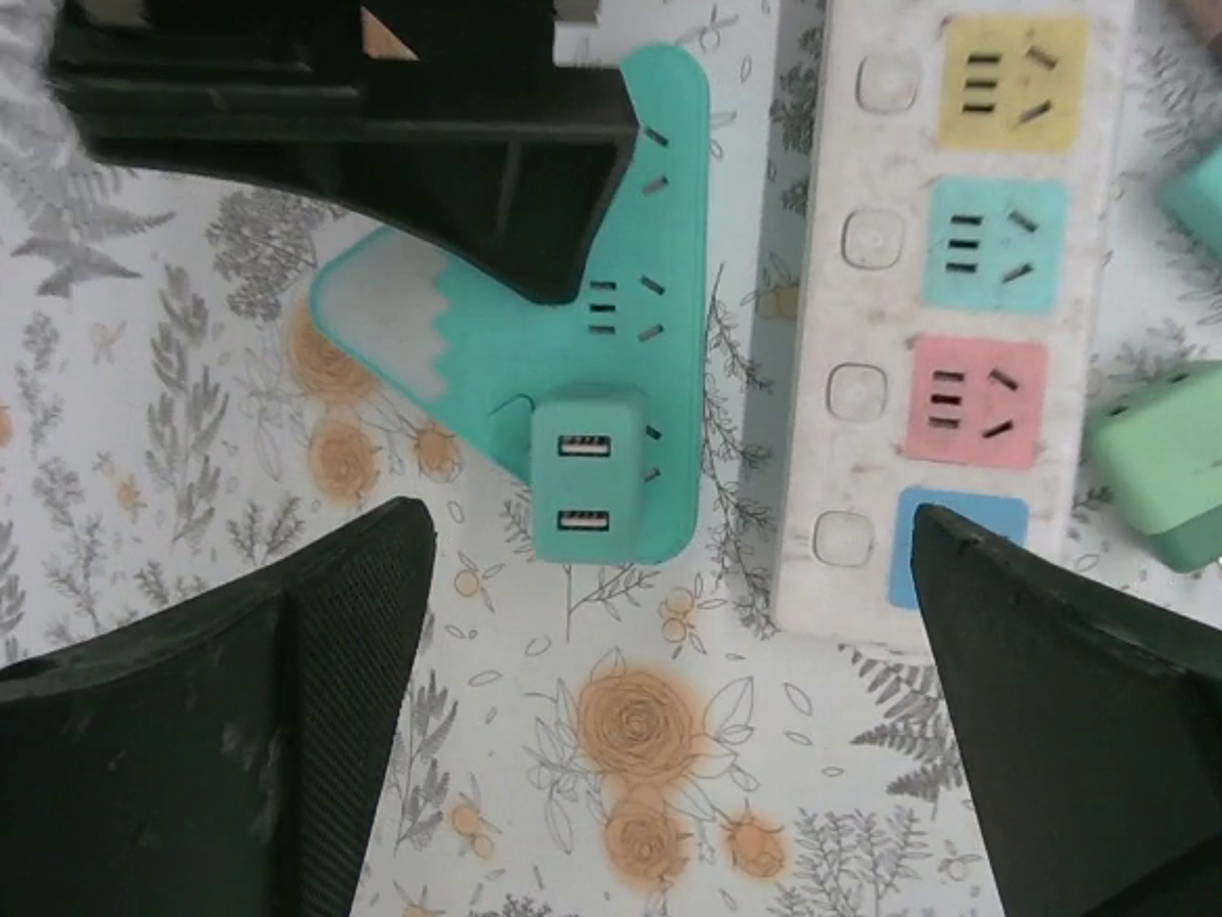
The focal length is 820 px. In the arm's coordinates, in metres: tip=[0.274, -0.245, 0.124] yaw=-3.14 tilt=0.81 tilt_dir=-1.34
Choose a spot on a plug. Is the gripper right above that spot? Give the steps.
Plug: at (1202, 472)
Going straight down, the gripper lands at: (759, 441)
Error right in the image ≈ 0.120 m
Error up in the image ≈ -0.002 m
Image right, in the arm's axes = (cos(yaw), sin(yaw)) = (cos(-3.14), sin(-3.14)) = (-1.000, -0.002)
Image up, in the arm's axes = (-sin(yaw), cos(yaw)) = (0.002, -1.000)
Move = error right * image right + error up * image up = 0.120 * (-1.000, -0.002) + (-0.002) * (0.002, -1.000) = (-0.120, 0.002) m
Target = tip + move = (0.274, -0.245) + (-0.120, 0.002) = (0.154, -0.243) m
Length of the move = sqrt((-0.120)^2 + 0.002^2) = 0.120 m
Lined up (within 0.02 m)? 0.120 >= 0.02, so no
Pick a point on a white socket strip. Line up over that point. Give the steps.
White socket strip: at (974, 74)
Going straight down, the gripper lands at: (759, 441)
Error right in the image ≈ 0.060 m
Error up in the image ≈ 0.103 m
Image right, in the arm's axes = (cos(yaw), sin(yaw)) = (cos(-3.14), sin(-3.14)) = (-1.000, -0.002)
Image up, in the arm's axes = (-sin(yaw), cos(yaw)) = (0.002, -1.000)
Move = error right * image right + error up * image up = 0.060 * (-1.000, -0.002) + 0.103 * (0.002, -1.000) = (-0.060, -0.103) m
Target = tip + move = (0.274, -0.245) + (-0.060, -0.103) = (0.214, -0.348) m
Length of the move = sqrt((-0.060)^2 + (-0.103)^2) = 0.119 m
Lined up to begin with (within 0.02 m)? 0.119 >= 0.02, so no
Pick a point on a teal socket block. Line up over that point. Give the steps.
Teal socket block: at (997, 231)
Going straight down, the gripper lands at: (759, 441)
Error right in the image ≈ 0.067 m
Error up in the image ≈ 0.062 m
Image right, in the arm's axes = (cos(yaw), sin(yaw)) = (cos(-3.14), sin(-3.14)) = (-1.000, -0.002)
Image up, in the arm's axes = (-sin(yaw), cos(yaw)) = (0.002, -1.000)
Move = error right * image right + error up * image up = 0.067 * (-1.000, -0.002) + 0.062 * (0.002, -1.000) = (-0.067, -0.062) m
Target = tip + move = (0.274, -0.245) + (-0.067, -0.062) = (0.207, -0.307) m
Length of the move = sqrt((-0.067)^2 + (-0.062)^2) = 0.091 m
Lined up to begin with (within 0.02 m)? 0.091 >= 0.02, so no
